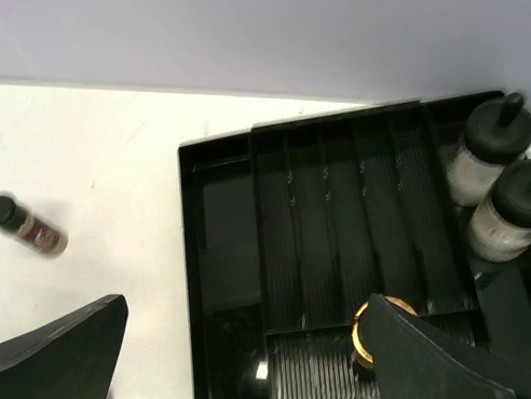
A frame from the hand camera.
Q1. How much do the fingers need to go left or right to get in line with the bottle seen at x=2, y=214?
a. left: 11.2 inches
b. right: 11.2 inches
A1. a

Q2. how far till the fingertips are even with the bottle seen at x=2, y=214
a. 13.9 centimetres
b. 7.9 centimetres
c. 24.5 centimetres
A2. c

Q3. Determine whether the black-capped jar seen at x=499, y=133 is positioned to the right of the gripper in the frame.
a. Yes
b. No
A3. a

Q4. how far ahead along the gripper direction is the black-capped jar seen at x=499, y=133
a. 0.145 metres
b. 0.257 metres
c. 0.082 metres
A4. b

